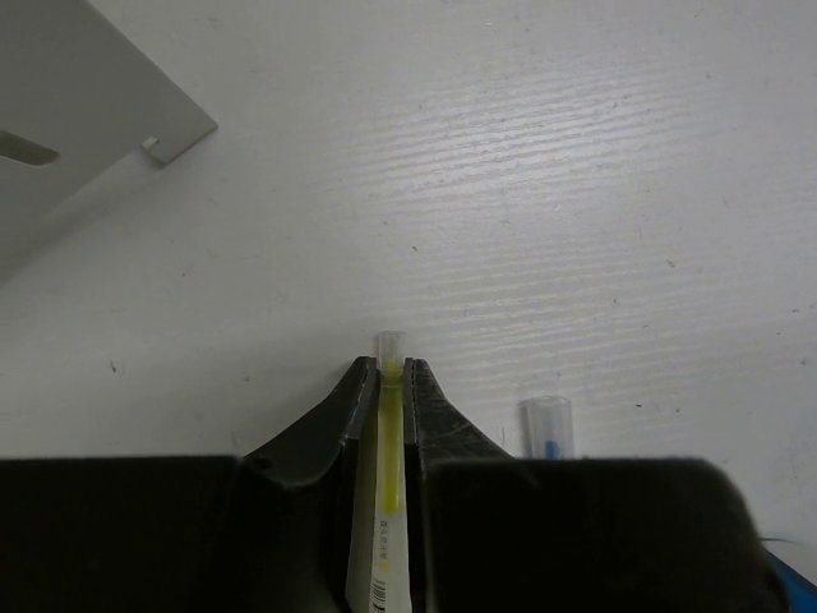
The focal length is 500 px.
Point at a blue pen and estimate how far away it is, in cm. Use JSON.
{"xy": [547, 428], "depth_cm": 15.5}
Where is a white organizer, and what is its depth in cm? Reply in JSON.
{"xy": [77, 90], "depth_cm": 9.5}
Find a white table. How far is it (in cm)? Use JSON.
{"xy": [575, 179], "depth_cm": 15.0}
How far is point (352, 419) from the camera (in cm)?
9.5
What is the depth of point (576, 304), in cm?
15.3
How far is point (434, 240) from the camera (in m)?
0.15
